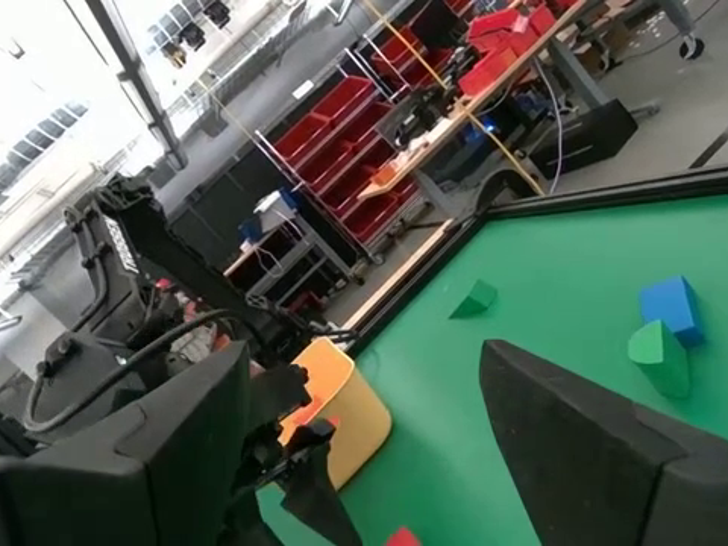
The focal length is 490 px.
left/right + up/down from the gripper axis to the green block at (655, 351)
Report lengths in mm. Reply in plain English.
The alignment correction needed for the green block at (655, 351) in gripper coordinates is 190 mm to the right and 87 mm down.

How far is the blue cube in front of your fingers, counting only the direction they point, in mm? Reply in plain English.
Moving straight along its axis, the tool tip reaches the level of the blue cube after 205 mm.

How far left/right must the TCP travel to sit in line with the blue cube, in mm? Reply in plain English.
The arm's lateral step to align the jaws with the blue cube is 228 mm to the right.

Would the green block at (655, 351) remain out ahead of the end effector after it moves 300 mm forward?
No.

